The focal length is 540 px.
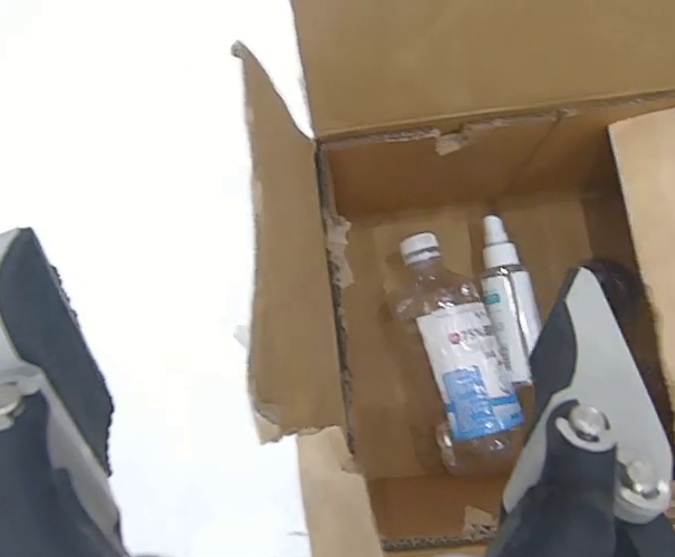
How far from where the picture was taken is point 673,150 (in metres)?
0.309

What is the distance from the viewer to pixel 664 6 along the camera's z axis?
277 millimetres

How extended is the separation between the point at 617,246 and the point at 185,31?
45.2 centimetres

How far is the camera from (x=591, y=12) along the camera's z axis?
27.6cm

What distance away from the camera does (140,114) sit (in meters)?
0.504

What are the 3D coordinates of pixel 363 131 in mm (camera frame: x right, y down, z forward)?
(16, -91, 327)

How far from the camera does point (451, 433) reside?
393mm

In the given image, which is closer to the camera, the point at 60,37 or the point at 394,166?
the point at 394,166

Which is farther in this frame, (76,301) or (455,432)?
(76,301)

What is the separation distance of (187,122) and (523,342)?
359 mm

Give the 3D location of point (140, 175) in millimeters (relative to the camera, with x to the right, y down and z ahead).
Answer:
(-188, -98, 494)

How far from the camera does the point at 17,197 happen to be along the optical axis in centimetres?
49.5

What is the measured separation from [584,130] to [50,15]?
20.90 inches

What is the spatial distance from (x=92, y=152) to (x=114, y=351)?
0.195m

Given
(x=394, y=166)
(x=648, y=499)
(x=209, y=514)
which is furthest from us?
(x=209, y=514)

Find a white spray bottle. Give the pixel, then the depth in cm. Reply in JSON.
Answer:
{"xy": [508, 291], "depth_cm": 42.6}

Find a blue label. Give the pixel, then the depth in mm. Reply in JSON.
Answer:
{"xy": [464, 363], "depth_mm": 390}

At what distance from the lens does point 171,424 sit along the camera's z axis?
0.457 m

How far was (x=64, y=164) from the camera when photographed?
499 millimetres
